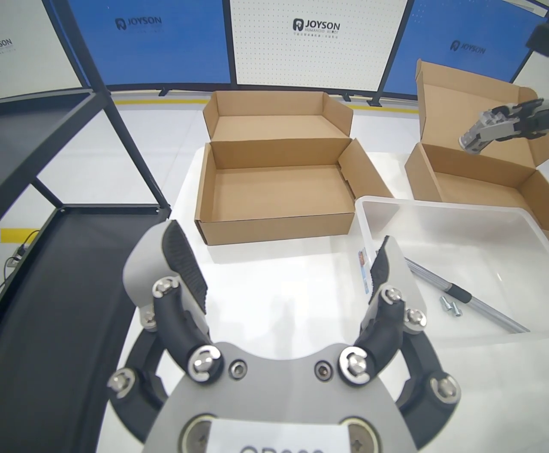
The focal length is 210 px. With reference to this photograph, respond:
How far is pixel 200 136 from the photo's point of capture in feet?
5.33

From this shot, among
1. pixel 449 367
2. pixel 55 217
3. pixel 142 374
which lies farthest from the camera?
pixel 55 217

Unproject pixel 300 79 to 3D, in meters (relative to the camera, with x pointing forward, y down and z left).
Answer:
(1.752, -1.299, -0.252)

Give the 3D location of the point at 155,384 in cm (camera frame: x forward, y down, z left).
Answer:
(7.4, 6.0, 4.4)

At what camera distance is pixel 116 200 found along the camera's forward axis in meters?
1.17

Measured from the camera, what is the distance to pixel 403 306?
0.254ft

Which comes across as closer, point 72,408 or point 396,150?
point 72,408

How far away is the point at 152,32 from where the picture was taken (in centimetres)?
156.5

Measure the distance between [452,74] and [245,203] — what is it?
0.64 m

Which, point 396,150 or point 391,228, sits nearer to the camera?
point 391,228

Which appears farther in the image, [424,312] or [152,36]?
[152,36]

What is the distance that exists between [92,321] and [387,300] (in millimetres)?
577

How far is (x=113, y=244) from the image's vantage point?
1.805 ft

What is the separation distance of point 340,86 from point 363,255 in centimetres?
209.0

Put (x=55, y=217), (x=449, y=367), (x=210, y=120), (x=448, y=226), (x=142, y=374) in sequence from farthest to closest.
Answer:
(x=55, y=217)
(x=210, y=120)
(x=448, y=226)
(x=449, y=367)
(x=142, y=374)

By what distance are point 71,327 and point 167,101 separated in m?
2.21

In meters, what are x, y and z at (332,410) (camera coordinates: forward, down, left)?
(0.053, 0.049, -0.017)

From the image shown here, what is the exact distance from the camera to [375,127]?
1.72 metres

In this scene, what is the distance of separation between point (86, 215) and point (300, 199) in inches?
26.25

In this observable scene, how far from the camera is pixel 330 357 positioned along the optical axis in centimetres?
6.2

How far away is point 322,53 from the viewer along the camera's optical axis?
1.61m

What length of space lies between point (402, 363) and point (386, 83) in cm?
236.1

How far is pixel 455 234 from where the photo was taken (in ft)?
1.20
